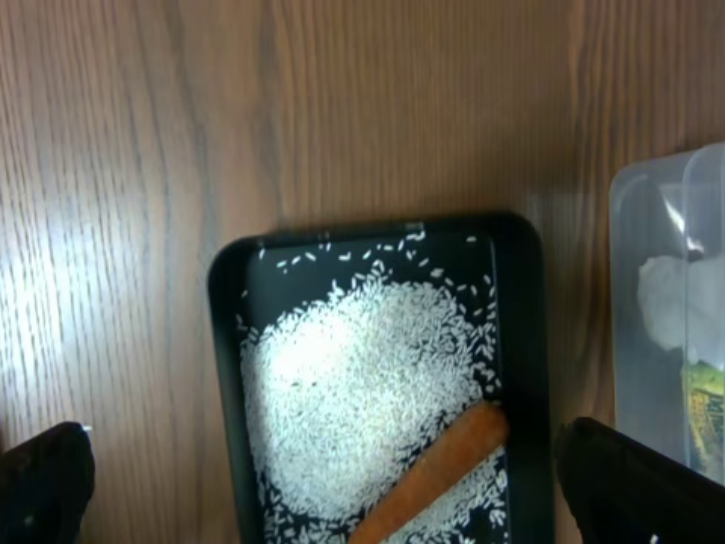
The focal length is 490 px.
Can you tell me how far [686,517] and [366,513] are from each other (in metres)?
0.286

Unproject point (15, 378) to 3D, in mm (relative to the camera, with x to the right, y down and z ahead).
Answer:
(-206, 64, 273)

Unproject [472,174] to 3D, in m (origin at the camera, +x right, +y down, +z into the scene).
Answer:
(0.068, -0.061, 0.314)

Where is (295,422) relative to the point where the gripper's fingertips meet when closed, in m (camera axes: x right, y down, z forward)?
(-0.034, 0.060, 0.211)

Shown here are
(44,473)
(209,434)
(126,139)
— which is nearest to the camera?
(44,473)

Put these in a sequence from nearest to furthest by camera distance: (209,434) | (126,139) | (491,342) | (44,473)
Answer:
(44,473) < (126,139) < (209,434) < (491,342)

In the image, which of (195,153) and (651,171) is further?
(651,171)

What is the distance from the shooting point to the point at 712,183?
25.8cm

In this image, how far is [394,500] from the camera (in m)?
0.310

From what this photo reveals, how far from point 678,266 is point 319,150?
21.4 centimetres

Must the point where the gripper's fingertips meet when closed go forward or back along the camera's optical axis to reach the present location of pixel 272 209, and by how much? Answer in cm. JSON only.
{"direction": "forward", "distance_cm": 19.8}

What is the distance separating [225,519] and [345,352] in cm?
13.2

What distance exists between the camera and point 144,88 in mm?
272

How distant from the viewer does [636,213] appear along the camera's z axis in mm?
321

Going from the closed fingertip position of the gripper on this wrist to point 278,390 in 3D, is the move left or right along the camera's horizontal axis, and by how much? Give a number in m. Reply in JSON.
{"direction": "left", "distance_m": 0.043}

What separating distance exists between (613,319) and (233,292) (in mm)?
252

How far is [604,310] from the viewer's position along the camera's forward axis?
1.121 ft

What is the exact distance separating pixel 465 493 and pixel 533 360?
0.100 m

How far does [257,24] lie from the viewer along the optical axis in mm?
281

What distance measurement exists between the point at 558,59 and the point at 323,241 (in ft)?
0.612

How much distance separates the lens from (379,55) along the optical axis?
0.971 ft

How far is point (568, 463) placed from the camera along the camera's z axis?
0.095 m

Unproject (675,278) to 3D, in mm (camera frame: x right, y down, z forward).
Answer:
(175, 4, 290)

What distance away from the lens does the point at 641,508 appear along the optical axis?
0.249 feet

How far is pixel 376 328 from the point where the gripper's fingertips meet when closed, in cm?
21.6

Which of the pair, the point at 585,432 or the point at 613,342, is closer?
the point at 585,432

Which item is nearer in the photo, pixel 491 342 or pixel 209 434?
pixel 209 434
